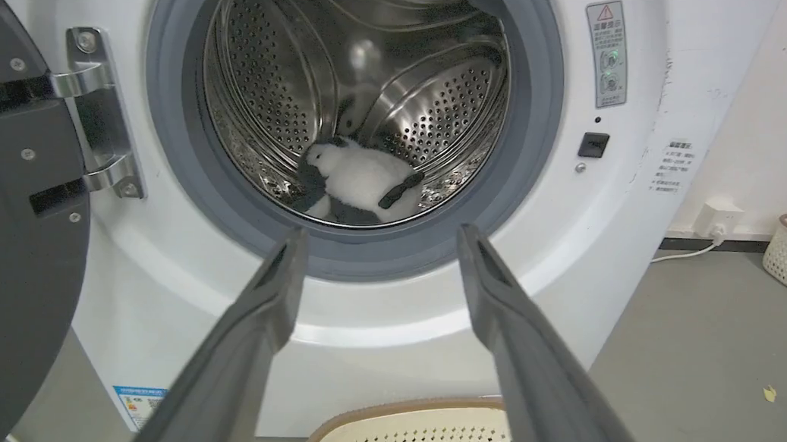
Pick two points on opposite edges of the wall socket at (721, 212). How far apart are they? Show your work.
True span ≈ 12.1 cm
Endpoints: (707, 237), (729, 199)
Span in the image = √((729 − 707)² + (237 − 199)²) = 44 px
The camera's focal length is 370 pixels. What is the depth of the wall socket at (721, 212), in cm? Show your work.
Depth = focal length × true span / span in the image = 370 × 12.1 / 44 = 101.8 cm
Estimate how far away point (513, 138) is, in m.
0.34
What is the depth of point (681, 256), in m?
1.01
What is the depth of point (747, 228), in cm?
102.5
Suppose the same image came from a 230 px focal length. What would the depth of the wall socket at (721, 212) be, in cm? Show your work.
Depth = focal length × true span / span in the image = 230 × 12.1 / 44 = 63.2 cm
